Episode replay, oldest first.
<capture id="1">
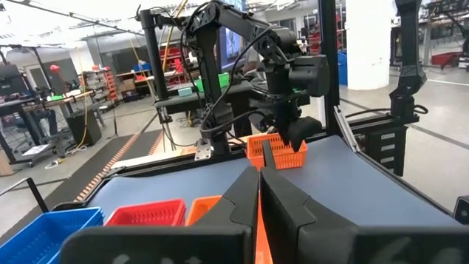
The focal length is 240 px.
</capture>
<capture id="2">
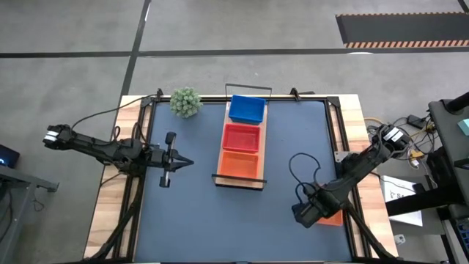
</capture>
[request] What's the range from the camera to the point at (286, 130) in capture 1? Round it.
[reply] Approx. 52cm
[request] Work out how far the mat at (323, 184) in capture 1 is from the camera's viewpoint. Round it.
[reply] Approx. 53cm
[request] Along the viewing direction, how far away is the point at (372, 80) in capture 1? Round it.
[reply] Approx. 354cm
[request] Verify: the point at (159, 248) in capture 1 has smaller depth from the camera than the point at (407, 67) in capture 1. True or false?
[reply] True
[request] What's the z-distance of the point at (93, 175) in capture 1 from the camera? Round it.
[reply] Approx. 271cm
